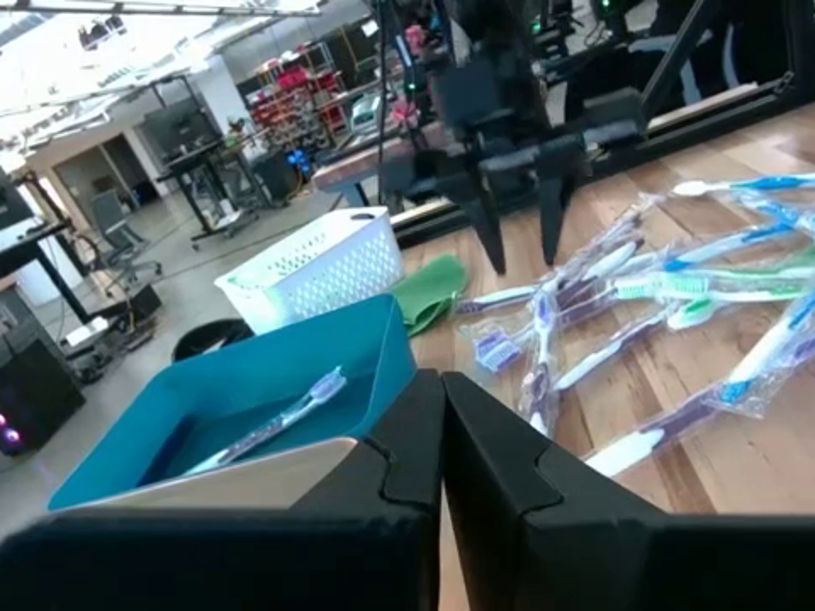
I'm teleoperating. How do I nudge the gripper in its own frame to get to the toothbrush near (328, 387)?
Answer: 0.069 m left, then 0.172 m down, then 0.333 m forward.
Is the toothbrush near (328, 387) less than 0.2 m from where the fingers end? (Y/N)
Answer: N.
